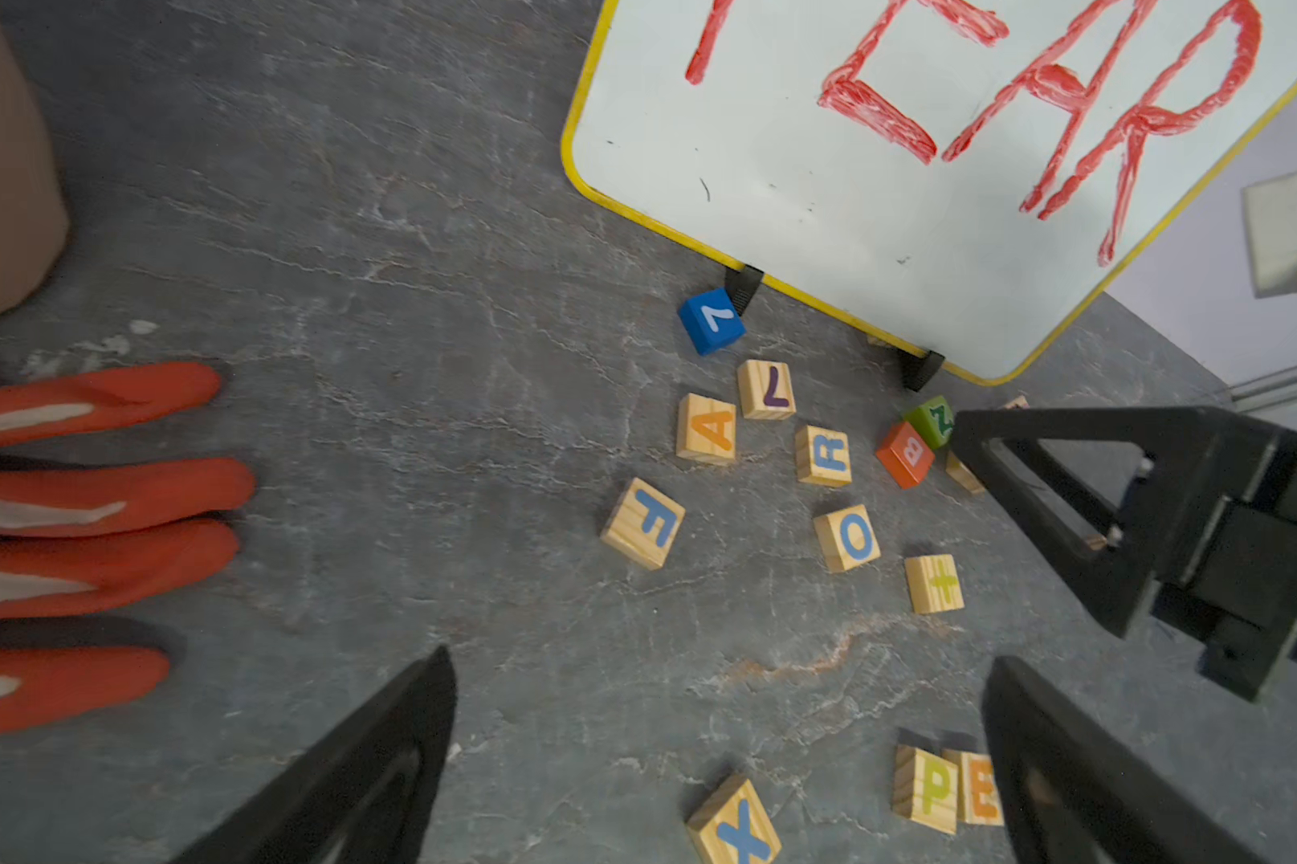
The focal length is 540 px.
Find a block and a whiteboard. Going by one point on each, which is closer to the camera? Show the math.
Block: pixel (644, 521), depth ≈ 26.0 cm
Whiteboard: pixel (784, 183), depth ≈ 31.3 cm
Compare the depths: 26.0 < 31.3
Answer: block
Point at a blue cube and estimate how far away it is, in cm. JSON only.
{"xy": [708, 317], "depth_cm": 32.1}
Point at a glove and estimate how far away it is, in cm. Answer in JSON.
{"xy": [114, 551], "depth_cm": 17.4}
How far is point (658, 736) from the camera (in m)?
0.244
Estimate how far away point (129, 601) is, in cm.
17.3
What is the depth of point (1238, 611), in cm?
14.5
